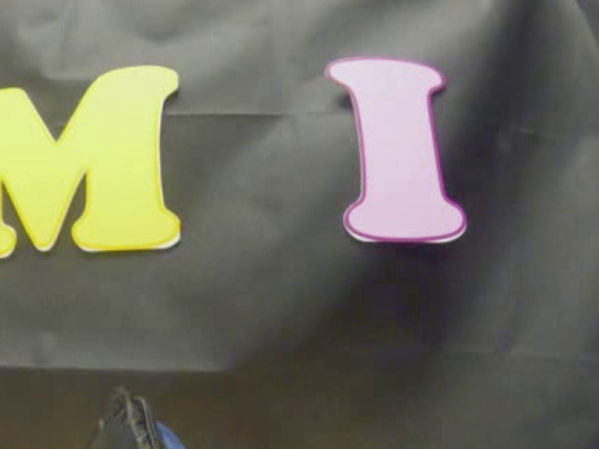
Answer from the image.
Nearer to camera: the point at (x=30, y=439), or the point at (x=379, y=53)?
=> The point at (x=30, y=439).
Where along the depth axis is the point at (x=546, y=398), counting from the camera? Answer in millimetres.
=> 611 millimeters.
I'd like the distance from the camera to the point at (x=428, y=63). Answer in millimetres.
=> 662 millimeters.
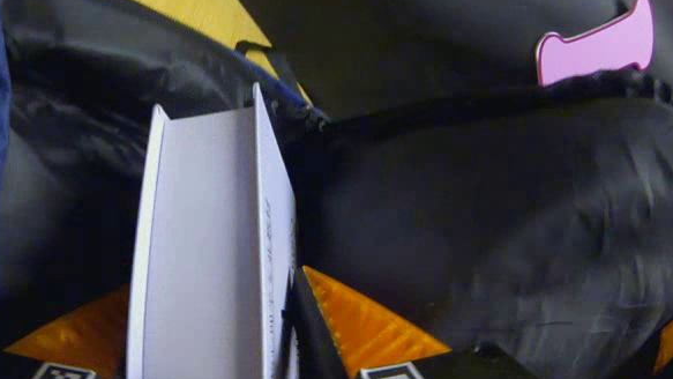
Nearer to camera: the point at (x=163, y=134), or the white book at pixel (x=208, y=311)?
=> The white book at pixel (x=208, y=311).
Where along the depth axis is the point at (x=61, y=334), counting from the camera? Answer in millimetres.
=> 79 millimeters.
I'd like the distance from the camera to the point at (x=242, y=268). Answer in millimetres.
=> 92 millimeters.
